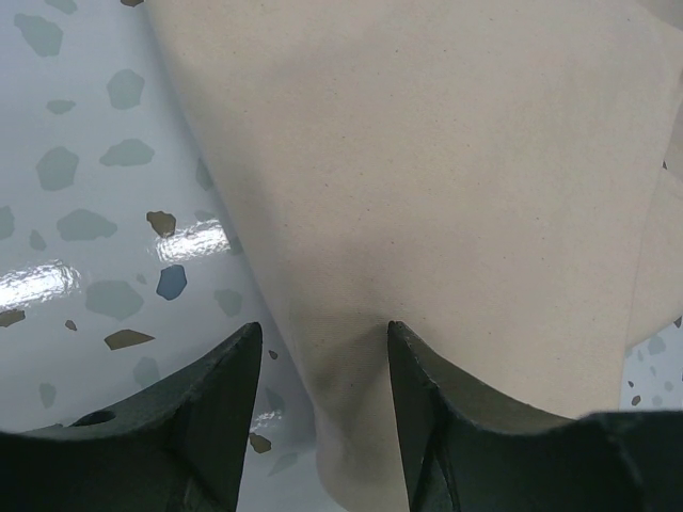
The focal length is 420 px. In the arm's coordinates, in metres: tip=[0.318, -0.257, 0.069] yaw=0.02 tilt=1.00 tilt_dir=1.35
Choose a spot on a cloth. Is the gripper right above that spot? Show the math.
Cloth: at (440, 165)
Going straight down, the gripper lands at: (316, 326)
Error right in the image ≈ 0.053 m
Error up in the image ≈ 0.068 m
Image right, in the arm's axes = (cos(yaw), sin(yaw)) = (cos(0.02), sin(0.02)) = (1.000, 0.020)
Image up, in the arm's axes = (-sin(yaw), cos(yaw)) = (-0.020, 1.000)
Move = error right * image right + error up * image up = 0.053 * (1.000, 0.020) + 0.068 * (-0.020, 1.000) = (0.052, 0.069) m
Goal = tip + move = (0.318, -0.257) + (0.052, 0.069) = (0.370, -0.188) m
Distance to move = sqrt(0.052^2 + 0.069^2) = 0.086 m
Lined up (within 0.02 m)? 0.086 >= 0.02, so no
